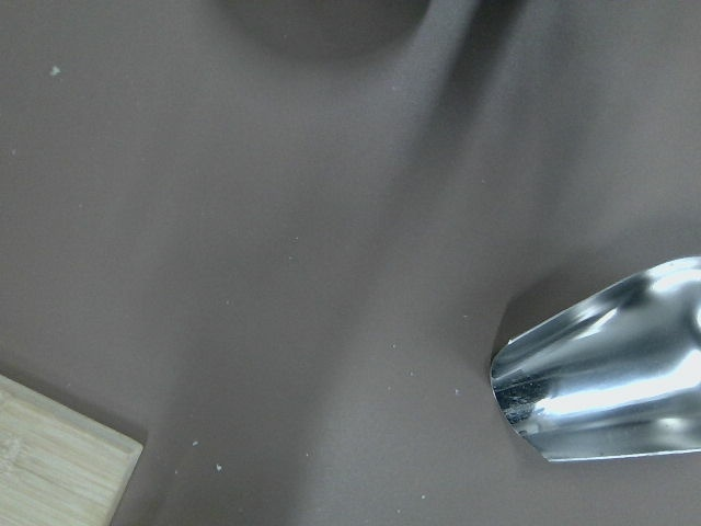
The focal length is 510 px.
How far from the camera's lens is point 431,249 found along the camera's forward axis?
291 millimetres

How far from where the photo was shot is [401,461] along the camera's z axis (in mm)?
292

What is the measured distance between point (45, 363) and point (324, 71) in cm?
23.6

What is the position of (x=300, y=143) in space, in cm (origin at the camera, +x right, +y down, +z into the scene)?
(-3.0, -6.8, 29.2)

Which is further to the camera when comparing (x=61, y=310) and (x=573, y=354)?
(x=61, y=310)

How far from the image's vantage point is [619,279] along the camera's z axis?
28.9 centimetres

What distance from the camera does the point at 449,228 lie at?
0.954ft

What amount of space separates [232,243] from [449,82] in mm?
155

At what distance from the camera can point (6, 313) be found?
297 mm

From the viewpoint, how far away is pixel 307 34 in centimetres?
29.2

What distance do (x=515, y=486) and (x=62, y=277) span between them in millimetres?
289

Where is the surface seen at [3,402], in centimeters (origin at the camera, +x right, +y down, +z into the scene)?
(-19.4, 7.9, 28.1)

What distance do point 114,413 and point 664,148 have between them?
1.155ft

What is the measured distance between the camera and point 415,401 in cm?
29.2

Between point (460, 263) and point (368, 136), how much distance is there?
0.296ft

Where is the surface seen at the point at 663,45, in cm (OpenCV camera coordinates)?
(17.8, -12.3, 28.8)

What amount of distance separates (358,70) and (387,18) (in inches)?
1.35

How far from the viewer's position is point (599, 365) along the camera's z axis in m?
0.27

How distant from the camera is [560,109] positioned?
0.29 meters
